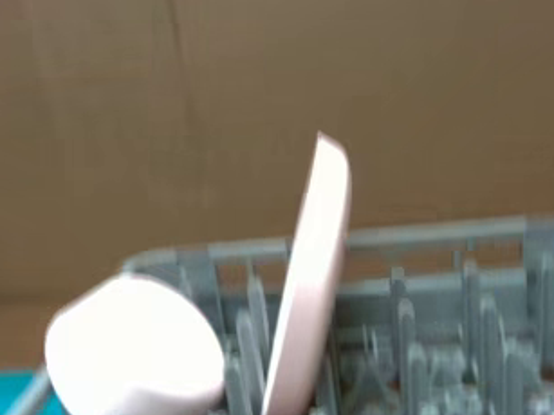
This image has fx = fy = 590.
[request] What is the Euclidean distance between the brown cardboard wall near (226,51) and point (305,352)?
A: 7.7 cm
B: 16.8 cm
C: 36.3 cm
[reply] C: 36.3 cm
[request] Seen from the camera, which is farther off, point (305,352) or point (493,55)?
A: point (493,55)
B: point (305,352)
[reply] A: point (493,55)
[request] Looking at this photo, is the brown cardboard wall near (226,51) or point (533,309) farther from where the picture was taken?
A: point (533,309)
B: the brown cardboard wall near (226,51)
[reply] B: the brown cardboard wall near (226,51)
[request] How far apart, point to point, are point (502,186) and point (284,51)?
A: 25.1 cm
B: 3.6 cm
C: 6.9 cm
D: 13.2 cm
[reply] A: 25.1 cm
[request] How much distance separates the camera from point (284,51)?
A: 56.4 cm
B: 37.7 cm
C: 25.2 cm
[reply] A: 56.4 cm
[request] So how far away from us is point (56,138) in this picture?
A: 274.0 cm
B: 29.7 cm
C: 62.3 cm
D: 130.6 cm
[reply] C: 62.3 cm
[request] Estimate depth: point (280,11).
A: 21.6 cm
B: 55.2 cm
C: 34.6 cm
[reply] B: 55.2 cm
